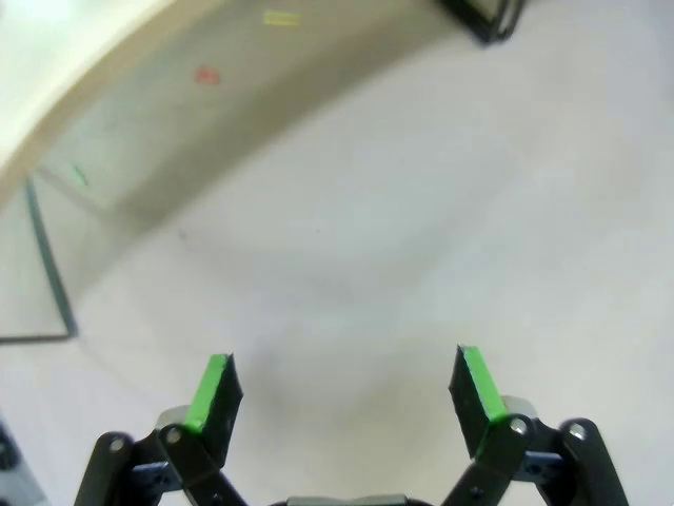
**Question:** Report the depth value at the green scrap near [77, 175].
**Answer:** 27.9 cm

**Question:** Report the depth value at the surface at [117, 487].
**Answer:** 6.8 cm

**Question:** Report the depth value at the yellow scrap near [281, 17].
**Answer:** 26.4 cm

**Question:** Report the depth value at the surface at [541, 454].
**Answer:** 8.3 cm

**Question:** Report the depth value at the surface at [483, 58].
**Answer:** 24.0 cm

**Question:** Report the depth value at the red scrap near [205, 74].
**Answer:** 26.8 cm

